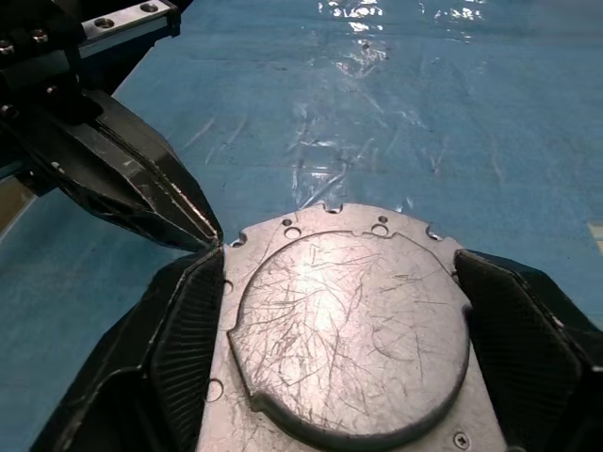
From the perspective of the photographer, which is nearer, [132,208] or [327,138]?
[132,208]

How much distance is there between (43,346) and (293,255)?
107mm

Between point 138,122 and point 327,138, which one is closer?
point 138,122

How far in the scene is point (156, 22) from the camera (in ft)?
0.487

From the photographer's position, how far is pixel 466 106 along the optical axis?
239 millimetres

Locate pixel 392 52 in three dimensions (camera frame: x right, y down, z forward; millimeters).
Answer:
(74, -140, 289)

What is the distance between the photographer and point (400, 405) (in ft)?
0.218

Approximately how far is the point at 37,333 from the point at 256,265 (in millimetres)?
101

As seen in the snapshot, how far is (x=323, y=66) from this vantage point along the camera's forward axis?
0.896 ft

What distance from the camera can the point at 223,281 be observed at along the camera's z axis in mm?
92

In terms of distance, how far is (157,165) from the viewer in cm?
11.5

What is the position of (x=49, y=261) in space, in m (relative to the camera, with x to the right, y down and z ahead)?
(-0.107, 0.014, 0.158)

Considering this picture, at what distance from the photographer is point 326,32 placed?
0.312 meters

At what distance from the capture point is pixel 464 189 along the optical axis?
0.188 meters

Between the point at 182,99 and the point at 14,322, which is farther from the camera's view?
the point at 182,99

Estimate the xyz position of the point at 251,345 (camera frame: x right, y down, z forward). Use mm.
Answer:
(-9, 23, 75)

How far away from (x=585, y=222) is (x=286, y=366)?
0.176 metres

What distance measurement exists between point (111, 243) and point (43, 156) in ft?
0.200

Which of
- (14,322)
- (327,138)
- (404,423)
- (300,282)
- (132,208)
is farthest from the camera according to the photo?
(327,138)

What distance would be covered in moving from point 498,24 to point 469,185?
0.229 metres

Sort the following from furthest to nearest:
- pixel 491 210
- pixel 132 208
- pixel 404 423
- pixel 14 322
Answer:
pixel 491 210
pixel 14 322
pixel 132 208
pixel 404 423

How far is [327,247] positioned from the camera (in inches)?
3.67

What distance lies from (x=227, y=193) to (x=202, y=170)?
2.3cm
